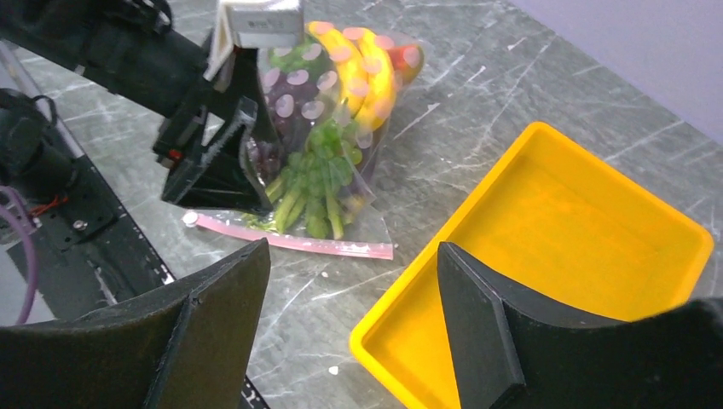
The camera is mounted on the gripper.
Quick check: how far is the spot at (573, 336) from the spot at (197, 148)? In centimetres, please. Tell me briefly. It's about 25.2cm.
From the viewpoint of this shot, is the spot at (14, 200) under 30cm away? no
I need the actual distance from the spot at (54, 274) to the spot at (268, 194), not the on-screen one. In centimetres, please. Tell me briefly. Roughly 26.0cm in a straight line.
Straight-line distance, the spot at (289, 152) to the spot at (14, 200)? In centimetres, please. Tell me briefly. Close to 33.3cm.
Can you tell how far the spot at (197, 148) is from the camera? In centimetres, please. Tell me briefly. I'd estimate 25.0cm.
